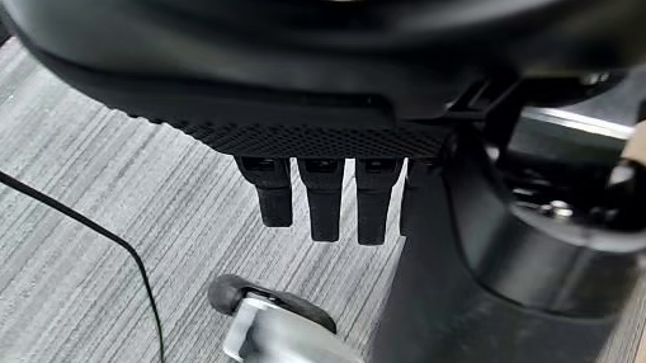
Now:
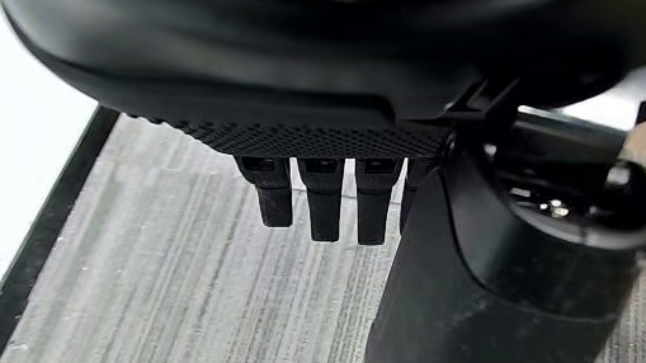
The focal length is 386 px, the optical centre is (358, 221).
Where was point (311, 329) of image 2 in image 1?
[219, 219]
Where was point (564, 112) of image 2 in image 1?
moved
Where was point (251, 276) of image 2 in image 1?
[178, 158]
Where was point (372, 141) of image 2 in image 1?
on the gripper
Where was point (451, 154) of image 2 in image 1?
on the gripper
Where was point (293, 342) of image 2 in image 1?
[200, 225]
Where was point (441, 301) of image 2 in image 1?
on the gripper
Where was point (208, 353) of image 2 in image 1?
[116, 212]
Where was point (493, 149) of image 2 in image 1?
on the gripper
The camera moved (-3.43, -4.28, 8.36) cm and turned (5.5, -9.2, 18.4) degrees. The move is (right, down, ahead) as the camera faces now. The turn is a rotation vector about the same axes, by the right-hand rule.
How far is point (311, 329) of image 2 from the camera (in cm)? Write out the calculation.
Same point in image 1: (219, 219)
Lens distortion: small
Corrected for the turn = (219, 219) rotated by (-5.5, 9.2, -18.4) degrees = (296, 288)
Disparity in y = 288 - 329 = -41 px
Pixels from centre = 288 - 221 = 67 px
Depth = (focal length * move down - pixels from centre * move ahead) / disparity = (386 * (-4.28) - 67 * 8.36) / (-41) = (-1652.08 - 560.12) / (-41) = -2212.2 / (-41) = 54.0 cm
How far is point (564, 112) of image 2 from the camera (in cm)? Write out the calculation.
Same point in image 1: it moved, so can't triangulate
Depth by eye: about 5.6 cm
